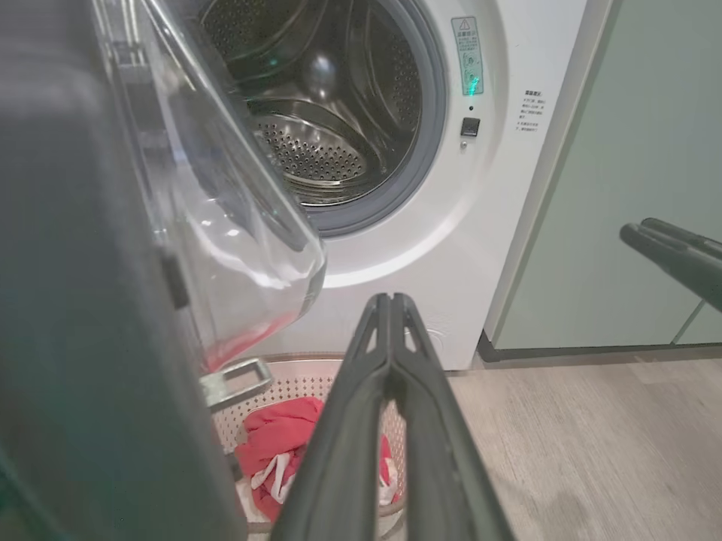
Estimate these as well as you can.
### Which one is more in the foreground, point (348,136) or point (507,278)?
The nearer one is point (507,278).

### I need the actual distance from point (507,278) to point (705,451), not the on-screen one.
I'd say 50.8 centimetres.

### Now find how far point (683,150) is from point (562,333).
Straight line: 37.0 centimetres.

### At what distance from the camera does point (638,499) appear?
Somewhere near 55.0 centimetres.

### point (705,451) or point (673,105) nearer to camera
Point (673,105), it seems.

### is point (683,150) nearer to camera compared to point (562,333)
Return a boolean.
true

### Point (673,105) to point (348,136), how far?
Roughly 59.9 centimetres in a straight line.

